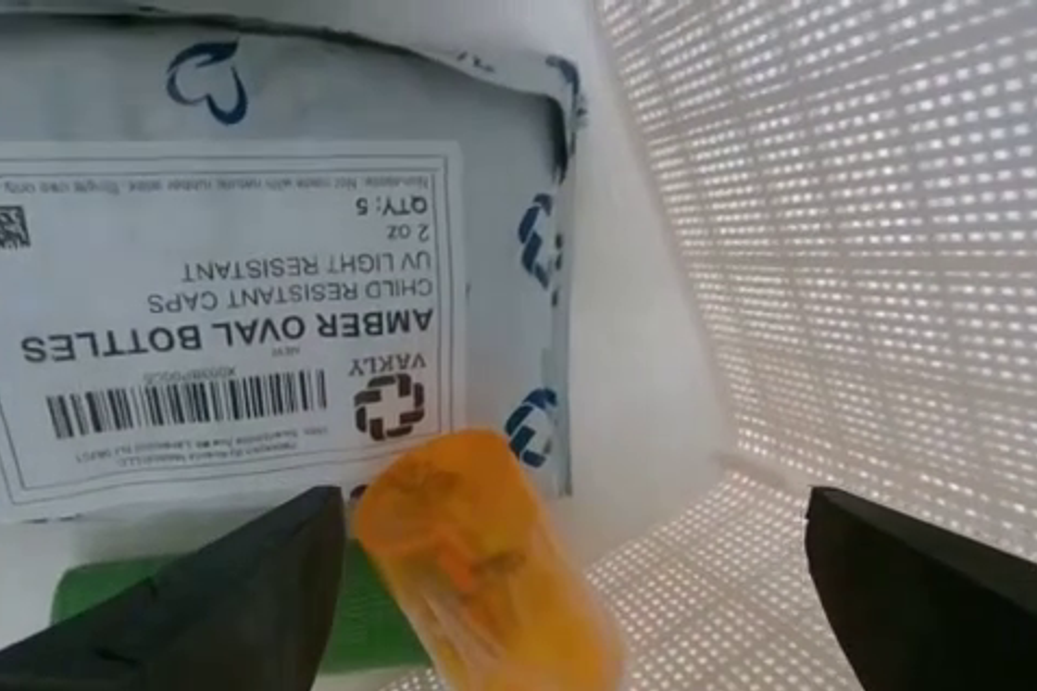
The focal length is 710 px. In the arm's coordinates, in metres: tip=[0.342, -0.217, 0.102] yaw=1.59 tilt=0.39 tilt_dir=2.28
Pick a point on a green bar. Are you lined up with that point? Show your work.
Green bar: at (381, 629)
Spot straight below the gripper: (494, 445)
Gap right in the image ≈ -0.025 m
Gap up in the image ≈ -0.050 m
Image right, in the arm's axes = (cos(yaw), sin(yaw)) = (cos(1.59), sin(1.59)) = (-0.019, 1.000)
Image up, in the arm's axes = (-sin(yaw), cos(yaw)) = (-1.000, -0.019)
Move = gap right * image right + gap up * image up = -0.025 * (-0.019, 1.000) + (-0.050) * (-1.000, -0.019) = (0.050, -0.024) m
Target = tip + move = (0.342, -0.217) + (0.050, -0.024) = (0.392, -0.241) m
Distance to move = sqrt(0.050^2 + (-0.024)^2) = 0.055 m
Lined up (within 0.02 m)? 0.055 >= 0.02, so no
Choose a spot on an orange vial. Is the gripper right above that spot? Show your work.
Orange vial: at (472, 576)
Spot straight below the gripper: (494, 445)
Gap right in the image ≈ -0.008 m
Gap up in the image ≈ -0.028 m
Image right, in the arm's axes = (cos(yaw), sin(yaw)) = (cos(1.59), sin(1.59)) = (-0.019, 1.000)
Image up, in the arm's axes = (-sin(yaw), cos(yaw)) = (-1.000, -0.019)
Move = gap right * image right + gap up * image up = -0.008 * (-0.019, 1.000) + (-0.028) * (-1.000, -0.019) = (0.028, -0.007) m
Target = tip + move = (0.342, -0.217) + (0.028, -0.007) = (0.370, -0.224) m
Distance to move = sqrt(0.028^2 + (-0.007)^2) = 0.029 m
Lined up (within 0.02 m)? 0.029 >= 0.02, so no
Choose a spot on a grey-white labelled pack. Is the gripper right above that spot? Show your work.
Grey-white labelled pack: at (203, 283)
Spot straight below the gripper: (494, 445)
Gap right in the image ≈ -0.060 m
Gap up in the image ≈ 0.036 m
Image right, in the arm's axes = (cos(yaw), sin(yaw)) = (cos(1.59), sin(1.59)) = (-0.019, 1.000)
Image up, in the arm's axes = (-sin(yaw), cos(yaw)) = (-1.000, -0.019)
Move = gap right * image right + gap up * image up = -0.060 * (-0.019, 1.000) + 0.036 * (-1.000, -0.019) = (-0.035, -0.061) m
Target = tip + move = (0.342, -0.217) + (-0.035, -0.061) = (0.307, -0.278) m
Distance to move = sqrt((-0.035)^2 + (-0.061)^2) = 0.070 m
Lined up (within 0.02 m)? 0.070 >= 0.02, so no
